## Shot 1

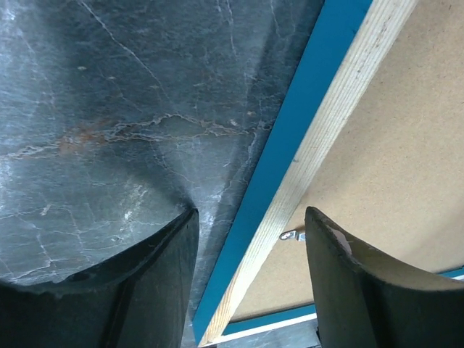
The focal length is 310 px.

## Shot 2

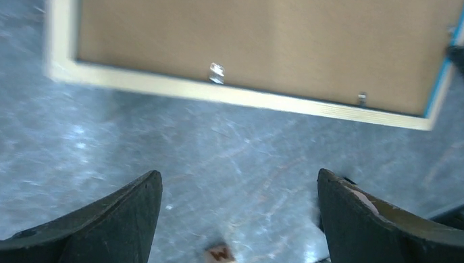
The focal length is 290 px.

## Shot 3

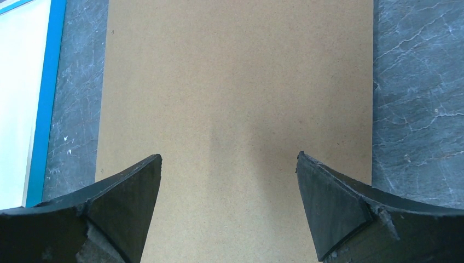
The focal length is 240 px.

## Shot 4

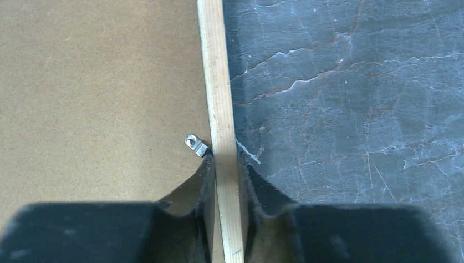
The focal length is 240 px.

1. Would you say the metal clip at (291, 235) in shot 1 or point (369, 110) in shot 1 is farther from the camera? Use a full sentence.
For the metal clip at (291, 235) in shot 1 versus point (369, 110) in shot 1, the deeper object is the metal clip at (291, 235) in shot 1.
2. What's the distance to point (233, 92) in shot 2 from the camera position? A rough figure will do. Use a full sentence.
Point (233, 92) in shot 2 sits 267 mm from the camera.
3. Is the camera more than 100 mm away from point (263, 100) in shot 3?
Yes
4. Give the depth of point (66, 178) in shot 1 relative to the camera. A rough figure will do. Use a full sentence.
Point (66, 178) in shot 1 is at a depth of 116 mm.
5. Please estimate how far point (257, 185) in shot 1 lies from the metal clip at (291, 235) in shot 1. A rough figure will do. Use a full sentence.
Going straight from point (257, 185) in shot 1 to the metal clip at (291, 235) in shot 1 covers 52 mm.
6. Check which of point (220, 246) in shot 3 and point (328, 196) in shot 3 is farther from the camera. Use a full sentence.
Of point (220, 246) in shot 3 and point (328, 196) in shot 3, the one with the larger depth is point (220, 246) in shot 3.
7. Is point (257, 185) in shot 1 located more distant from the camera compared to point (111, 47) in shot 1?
Yes
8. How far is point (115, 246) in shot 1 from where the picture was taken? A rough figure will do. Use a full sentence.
Relative to the camera, point (115, 246) in shot 1 sits at a depth of 152 mm.
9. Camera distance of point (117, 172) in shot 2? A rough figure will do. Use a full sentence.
From where the picture was taken, point (117, 172) in shot 2 is about 271 mm away.
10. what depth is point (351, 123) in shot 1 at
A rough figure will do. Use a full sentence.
Along the camera's viewing axis, point (351, 123) in shot 1 is 127 mm out.
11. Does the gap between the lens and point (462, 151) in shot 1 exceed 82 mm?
Yes
